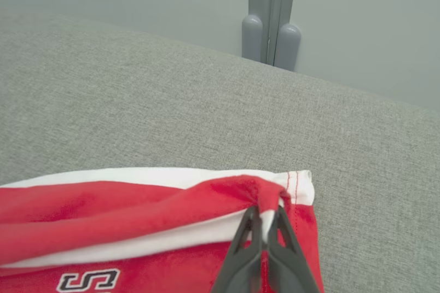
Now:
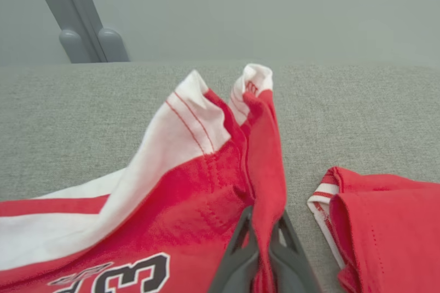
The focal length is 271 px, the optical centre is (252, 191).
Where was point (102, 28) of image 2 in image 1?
[288, 23]
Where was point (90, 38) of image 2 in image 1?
[269, 30]
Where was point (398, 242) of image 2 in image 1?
out of view
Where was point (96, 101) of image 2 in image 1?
[325, 134]
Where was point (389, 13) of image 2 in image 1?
out of view
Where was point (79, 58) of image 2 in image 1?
[250, 45]
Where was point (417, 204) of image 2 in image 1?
out of view
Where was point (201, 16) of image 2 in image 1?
[395, 40]
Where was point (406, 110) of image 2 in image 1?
out of view
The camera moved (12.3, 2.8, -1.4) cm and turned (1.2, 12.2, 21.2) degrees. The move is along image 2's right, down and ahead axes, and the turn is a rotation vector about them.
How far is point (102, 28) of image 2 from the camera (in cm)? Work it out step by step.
In image 1: (288, 23)
Lens distortion: too large to triangulate
Estimated depth ≈ 47.1 cm
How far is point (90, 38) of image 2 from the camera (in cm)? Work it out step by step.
In image 1: (269, 30)
Lens distortion: too large to triangulate
Estimated depth ≈ 48.3 cm
